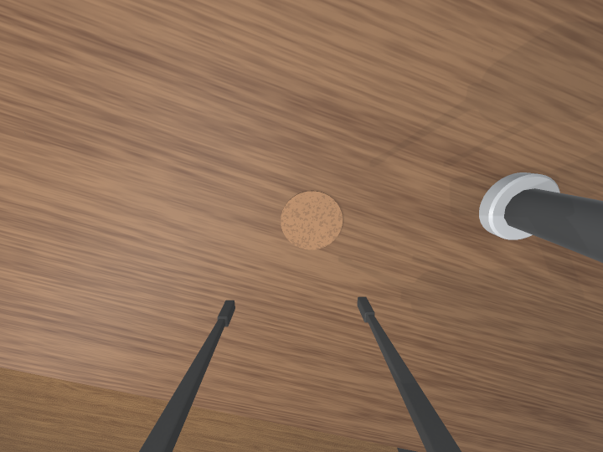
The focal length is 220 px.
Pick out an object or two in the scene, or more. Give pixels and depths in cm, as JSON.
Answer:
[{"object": "coaster", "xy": [311, 220], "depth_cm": 31.3}]

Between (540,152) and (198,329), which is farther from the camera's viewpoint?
(198,329)

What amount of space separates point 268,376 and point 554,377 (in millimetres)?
541

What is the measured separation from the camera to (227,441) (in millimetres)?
1785

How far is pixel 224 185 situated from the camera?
0.984ft

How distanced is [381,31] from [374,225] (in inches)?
8.91

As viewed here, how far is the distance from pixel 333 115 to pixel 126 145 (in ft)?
0.865

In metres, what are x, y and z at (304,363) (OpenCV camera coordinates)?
(0.005, 0.253, 0.409)

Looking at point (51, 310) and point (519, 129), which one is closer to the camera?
point (519, 129)

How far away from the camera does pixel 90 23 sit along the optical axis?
0.792ft

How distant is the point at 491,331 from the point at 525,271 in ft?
0.396

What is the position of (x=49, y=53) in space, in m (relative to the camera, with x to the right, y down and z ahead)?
(-0.282, -0.194, 0.250)

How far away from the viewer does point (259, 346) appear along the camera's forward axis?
1.298 ft

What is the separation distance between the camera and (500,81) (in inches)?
10.25

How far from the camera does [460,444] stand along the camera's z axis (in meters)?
0.492

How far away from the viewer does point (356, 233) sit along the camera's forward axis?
324mm

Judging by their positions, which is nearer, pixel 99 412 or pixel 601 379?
pixel 601 379

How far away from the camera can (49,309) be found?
1.204 feet
